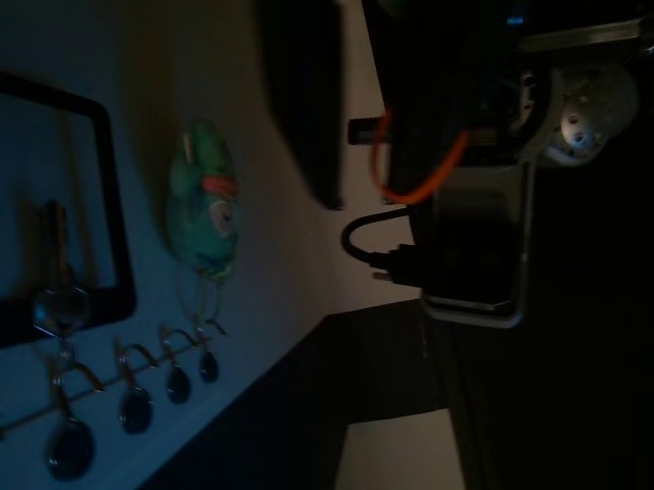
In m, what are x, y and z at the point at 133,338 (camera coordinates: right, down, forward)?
(-0.099, 0.044, 0.210)

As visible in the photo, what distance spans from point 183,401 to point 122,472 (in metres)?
0.061

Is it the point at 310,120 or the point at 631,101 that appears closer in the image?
the point at 310,120

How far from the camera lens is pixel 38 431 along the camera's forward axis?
5.88 inches

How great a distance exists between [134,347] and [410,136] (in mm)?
188

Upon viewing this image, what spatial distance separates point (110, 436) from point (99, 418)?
12 millimetres

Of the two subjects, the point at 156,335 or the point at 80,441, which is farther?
the point at 156,335

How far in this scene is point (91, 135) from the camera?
19.2 cm

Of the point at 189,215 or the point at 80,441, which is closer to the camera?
the point at 80,441

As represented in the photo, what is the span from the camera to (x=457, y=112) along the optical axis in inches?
2.90

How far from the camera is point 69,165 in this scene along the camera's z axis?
17.7cm

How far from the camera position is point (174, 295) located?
10.10 inches

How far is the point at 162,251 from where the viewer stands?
0.254 m

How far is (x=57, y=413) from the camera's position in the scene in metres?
0.157

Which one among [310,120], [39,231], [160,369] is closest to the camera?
[310,120]

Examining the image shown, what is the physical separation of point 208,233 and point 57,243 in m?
0.104

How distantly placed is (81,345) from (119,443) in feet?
0.164

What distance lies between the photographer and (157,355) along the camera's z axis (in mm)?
228

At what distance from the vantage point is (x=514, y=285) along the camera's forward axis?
0.173 m

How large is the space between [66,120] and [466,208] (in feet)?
0.611

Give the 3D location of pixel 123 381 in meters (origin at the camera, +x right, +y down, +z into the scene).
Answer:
(-0.098, 0.062, 0.196)

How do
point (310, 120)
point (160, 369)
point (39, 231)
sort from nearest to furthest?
1. point (310, 120)
2. point (39, 231)
3. point (160, 369)

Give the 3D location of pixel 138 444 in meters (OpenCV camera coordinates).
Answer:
(-0.091, 0.094, 0.198)
